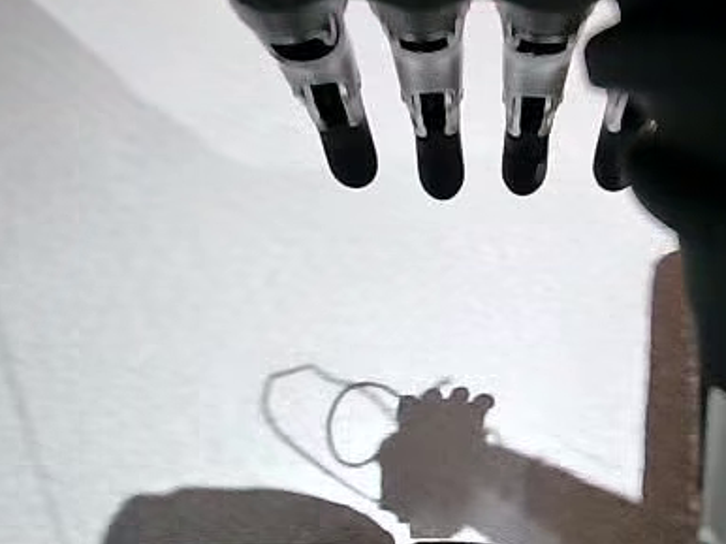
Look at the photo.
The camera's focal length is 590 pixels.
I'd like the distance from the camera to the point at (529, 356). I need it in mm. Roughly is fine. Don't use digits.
Five hundred twenty-six millimetres

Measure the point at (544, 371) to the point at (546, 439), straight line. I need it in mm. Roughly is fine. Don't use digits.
Sixty-three millimetres

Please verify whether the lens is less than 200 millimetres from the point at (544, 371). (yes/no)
No

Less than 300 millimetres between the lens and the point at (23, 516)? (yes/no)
No

